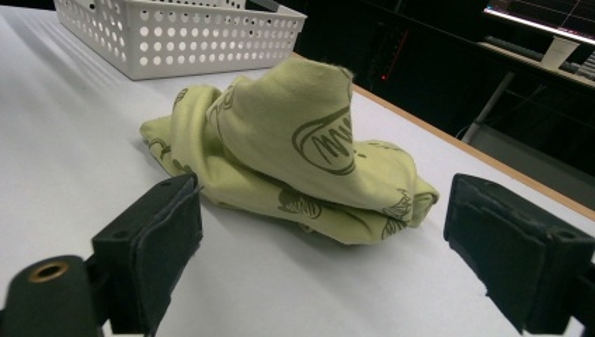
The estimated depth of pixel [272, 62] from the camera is 47.6 centimetres.
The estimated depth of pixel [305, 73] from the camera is 11.7 centimetres.
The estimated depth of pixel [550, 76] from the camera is 92.6 centimetres.
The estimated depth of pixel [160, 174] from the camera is 22.3 centimetres.
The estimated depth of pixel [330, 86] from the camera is 11.9 centimetres.
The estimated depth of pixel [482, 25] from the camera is 140.9 centimetres.
